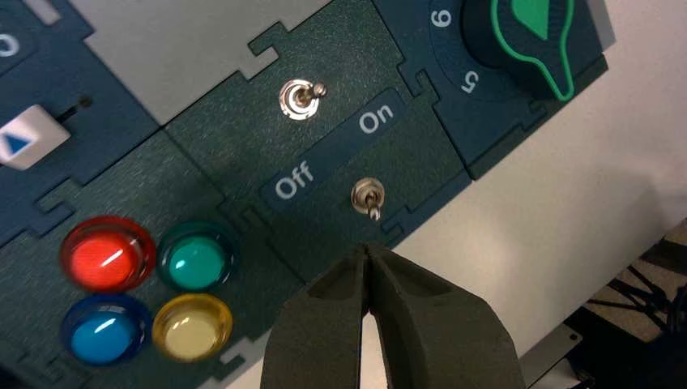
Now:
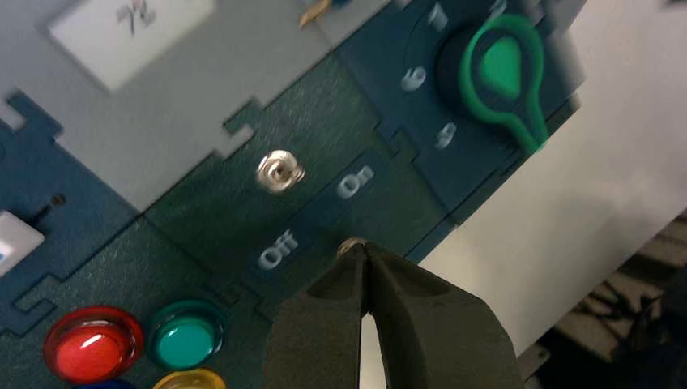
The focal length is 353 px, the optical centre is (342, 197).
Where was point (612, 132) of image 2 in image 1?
[649, 98]
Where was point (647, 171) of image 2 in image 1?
out of view
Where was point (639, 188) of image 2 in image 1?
[680, 158]
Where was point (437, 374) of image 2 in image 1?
on the gripper
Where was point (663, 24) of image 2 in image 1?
out of view
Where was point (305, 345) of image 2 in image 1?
on the gripper
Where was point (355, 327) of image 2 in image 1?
on the gripper
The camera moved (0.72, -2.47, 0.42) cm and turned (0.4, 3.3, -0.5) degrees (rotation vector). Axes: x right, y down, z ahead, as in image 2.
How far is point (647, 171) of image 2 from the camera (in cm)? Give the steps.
In image 1: out of view, so can't triangulate
Estimated depth: about 36.7 cm
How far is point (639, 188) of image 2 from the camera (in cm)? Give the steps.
In image 1: (680, 158)
Lens distortion: small
With the camera's turn undone = (680, 158) rotated by (-0.4, -3.3, 0.5) degrees = (643, 165)
Shift in y = 165 - 188 = -23 px
Pixels from centre = 165 - 197 = -32 px
Depth = (focal length * move down - pixels from centre * move ahead) / shift = (353 * (-2.47) - (-32) * 0.42) / (-23) = (-871.91 - (-13.44)) / (-23) = -858.47 / (-23) = 37.3 cm
